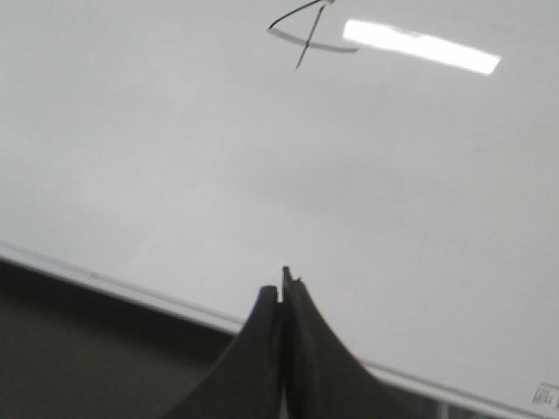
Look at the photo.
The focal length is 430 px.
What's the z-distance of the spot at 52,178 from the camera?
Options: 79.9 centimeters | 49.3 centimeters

49.3 centimeters

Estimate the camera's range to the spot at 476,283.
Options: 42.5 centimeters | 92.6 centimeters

42.5 centimeters

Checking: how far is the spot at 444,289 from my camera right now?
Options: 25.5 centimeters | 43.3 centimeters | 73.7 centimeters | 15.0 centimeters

43.3 centimeters

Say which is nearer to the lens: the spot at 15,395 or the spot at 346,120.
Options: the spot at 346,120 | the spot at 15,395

the spot at 346,120

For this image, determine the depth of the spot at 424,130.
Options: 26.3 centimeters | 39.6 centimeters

39.6 centimeters

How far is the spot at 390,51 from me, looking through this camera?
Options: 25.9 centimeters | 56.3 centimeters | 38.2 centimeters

38.2 centimeters

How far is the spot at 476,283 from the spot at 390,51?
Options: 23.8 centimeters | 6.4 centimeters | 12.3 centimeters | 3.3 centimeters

23.8 centimeters

